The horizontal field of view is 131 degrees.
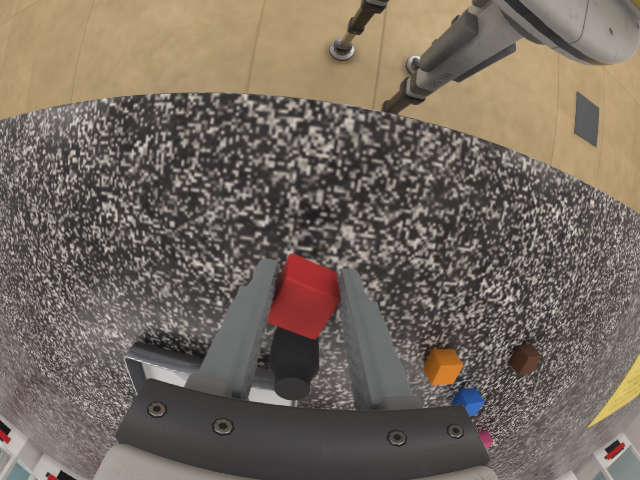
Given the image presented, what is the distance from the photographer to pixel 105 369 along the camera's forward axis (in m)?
0.314

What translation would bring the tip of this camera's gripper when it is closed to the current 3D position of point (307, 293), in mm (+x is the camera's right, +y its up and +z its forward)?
(1, -6, -22)

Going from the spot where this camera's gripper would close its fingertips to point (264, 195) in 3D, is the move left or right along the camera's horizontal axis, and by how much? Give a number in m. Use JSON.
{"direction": "left", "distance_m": 0.042}

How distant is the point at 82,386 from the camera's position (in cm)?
33.4

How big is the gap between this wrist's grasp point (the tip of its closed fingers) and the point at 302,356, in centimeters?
11.0

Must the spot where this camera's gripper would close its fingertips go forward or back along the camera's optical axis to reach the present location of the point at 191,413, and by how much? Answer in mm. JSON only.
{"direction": "back", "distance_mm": 120}

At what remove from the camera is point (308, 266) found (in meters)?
0.164

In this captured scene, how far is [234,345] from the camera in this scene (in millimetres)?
85

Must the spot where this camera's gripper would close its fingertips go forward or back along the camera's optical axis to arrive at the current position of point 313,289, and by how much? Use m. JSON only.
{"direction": "back", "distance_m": 0.022}

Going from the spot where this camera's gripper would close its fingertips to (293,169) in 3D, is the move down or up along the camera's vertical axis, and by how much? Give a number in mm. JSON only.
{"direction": "up", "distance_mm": 83}

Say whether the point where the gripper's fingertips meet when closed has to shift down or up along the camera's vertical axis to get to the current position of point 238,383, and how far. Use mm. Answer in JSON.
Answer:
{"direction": "down", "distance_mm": 19}

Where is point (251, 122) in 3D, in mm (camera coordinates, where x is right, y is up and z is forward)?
(-59, 102, 222)

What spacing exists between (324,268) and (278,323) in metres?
0.045

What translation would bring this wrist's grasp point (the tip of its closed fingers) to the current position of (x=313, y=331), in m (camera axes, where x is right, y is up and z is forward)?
(0.003, -0.030, -0.013)

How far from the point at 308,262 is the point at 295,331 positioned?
42mm

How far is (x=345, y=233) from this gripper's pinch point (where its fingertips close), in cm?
9.8

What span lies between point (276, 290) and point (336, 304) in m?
0.034

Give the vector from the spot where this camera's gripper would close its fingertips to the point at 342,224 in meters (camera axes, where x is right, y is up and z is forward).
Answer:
(0.028, 0.036, 0.086)

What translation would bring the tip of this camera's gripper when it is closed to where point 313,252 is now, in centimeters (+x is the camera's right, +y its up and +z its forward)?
(0.1, 1.0, 9.4)

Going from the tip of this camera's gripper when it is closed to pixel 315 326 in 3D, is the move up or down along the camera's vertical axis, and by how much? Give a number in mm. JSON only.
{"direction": "down", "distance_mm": 27}
